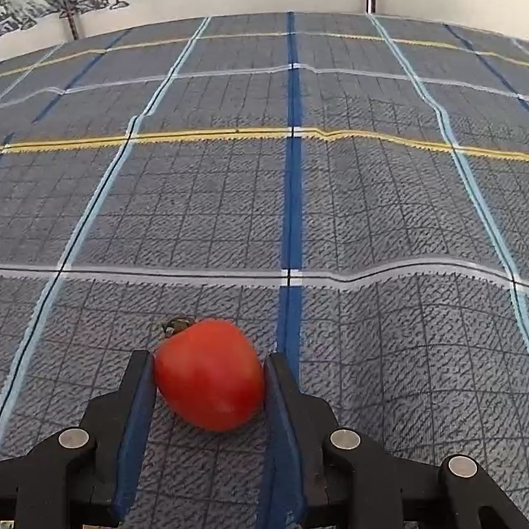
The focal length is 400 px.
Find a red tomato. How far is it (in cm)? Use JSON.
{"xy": [208, 373], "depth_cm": 10.8}
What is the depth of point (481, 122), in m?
0.225
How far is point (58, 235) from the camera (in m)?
0.201
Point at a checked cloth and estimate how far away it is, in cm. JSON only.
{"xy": [400, 239], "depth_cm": 16.5}
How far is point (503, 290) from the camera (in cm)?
13.6
